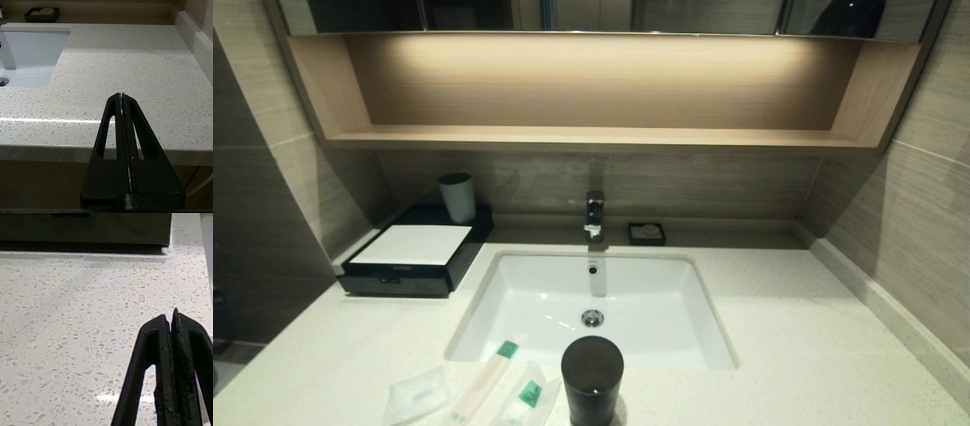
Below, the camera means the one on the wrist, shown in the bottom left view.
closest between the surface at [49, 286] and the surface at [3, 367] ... surface at [3, 367]
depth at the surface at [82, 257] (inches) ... 18.6
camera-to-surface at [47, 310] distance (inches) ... 15.4
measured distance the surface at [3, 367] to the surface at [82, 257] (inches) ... 7.2
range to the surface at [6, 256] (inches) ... 18.9
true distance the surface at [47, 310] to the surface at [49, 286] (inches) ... 1.7
